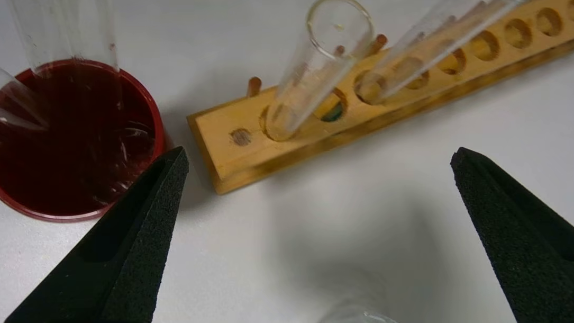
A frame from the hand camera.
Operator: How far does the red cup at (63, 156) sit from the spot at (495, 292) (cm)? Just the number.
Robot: 33.9
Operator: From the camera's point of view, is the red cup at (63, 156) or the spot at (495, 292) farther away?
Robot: spot at (495, 292)
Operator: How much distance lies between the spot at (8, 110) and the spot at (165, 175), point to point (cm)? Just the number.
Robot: 12.1
